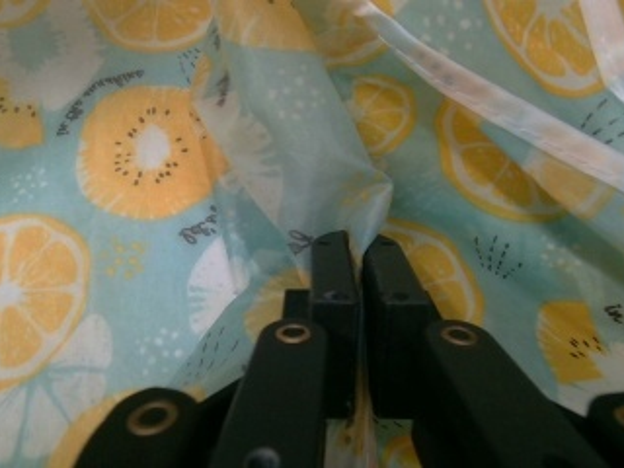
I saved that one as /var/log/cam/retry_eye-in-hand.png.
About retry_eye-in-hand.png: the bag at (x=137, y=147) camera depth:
4.5 inches
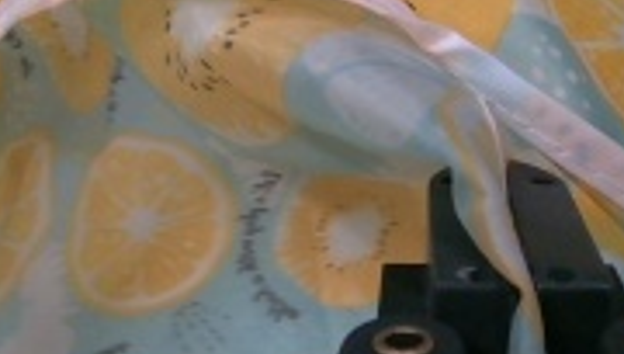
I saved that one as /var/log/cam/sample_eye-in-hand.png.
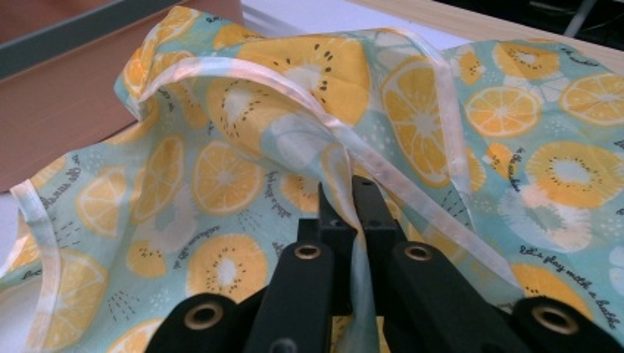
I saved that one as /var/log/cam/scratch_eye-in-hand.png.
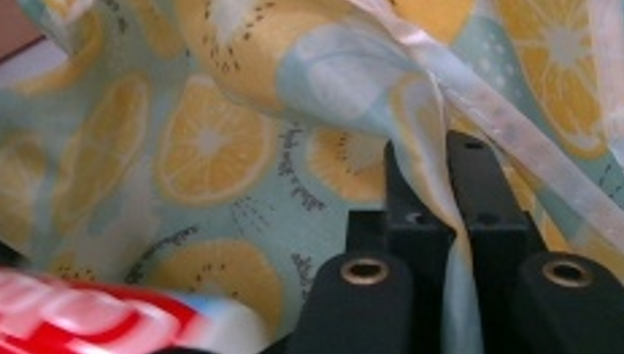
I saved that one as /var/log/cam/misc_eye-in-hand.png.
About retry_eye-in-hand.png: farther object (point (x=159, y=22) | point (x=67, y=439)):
point (x=159, y=22)
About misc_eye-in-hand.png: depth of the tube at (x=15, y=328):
4.6 inches
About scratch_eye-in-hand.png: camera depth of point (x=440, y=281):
2.4 inches
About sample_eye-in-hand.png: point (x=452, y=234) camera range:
3.3 inches
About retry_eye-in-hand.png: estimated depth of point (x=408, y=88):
4.7 inches
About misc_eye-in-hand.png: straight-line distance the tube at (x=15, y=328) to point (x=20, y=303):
0.2 inches
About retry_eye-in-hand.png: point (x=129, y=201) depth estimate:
4.1 inches
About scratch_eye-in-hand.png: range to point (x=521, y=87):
9.5 inches
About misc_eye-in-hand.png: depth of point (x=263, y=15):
4.2 inches
